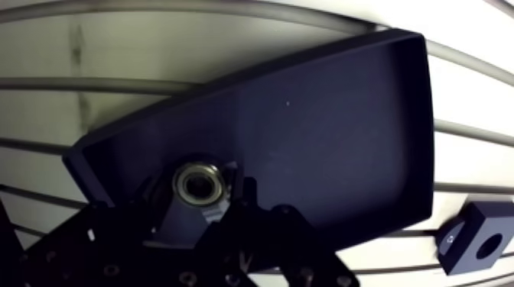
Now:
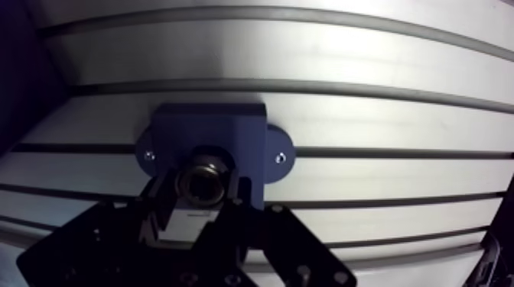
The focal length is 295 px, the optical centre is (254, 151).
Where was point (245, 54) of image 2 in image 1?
out of view
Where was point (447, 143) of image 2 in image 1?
out of view
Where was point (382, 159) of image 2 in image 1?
out of view
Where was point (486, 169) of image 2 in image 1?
out of view
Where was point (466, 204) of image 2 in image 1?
out of view
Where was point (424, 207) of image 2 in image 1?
out of view
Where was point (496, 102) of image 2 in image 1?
out of view
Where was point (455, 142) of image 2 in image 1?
out of view
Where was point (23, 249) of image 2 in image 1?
out of view
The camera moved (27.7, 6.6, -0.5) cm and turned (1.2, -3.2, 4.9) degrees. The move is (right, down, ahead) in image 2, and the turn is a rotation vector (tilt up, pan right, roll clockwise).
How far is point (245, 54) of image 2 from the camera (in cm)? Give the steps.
In image 1: out of view, so can't triangulate
Depth by eye ≈ 18.6 cm
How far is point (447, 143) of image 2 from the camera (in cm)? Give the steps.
In image 1: out of view, so can't triangulate
Depth by eye ≈ 21.5 cm
